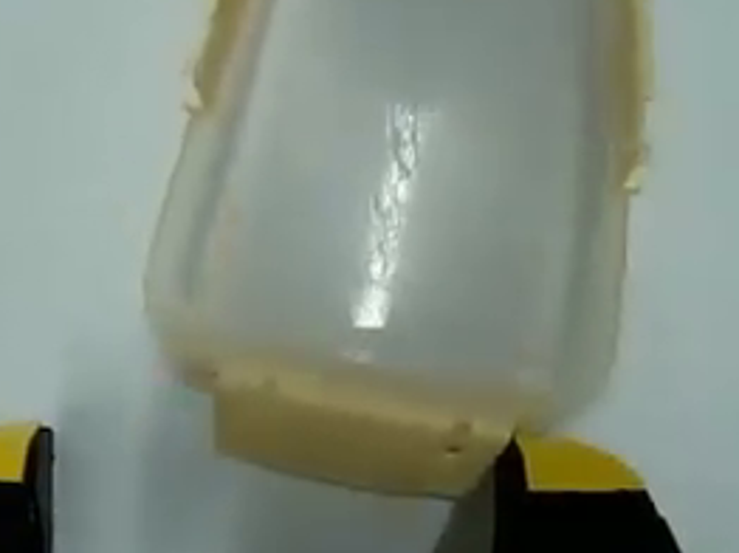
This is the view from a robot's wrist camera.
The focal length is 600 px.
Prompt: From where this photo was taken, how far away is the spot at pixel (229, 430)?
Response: 129 millimetres

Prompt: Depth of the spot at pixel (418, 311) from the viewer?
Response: 138 millimetres

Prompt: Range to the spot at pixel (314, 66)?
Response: 147 millimetres

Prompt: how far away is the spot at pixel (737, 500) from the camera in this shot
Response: 133 millimetres

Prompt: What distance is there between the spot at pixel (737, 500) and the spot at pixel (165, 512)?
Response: 148 millimetres

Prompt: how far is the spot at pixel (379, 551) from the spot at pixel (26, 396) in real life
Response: 93 millimetres

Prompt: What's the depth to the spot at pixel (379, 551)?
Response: 129 millimetres

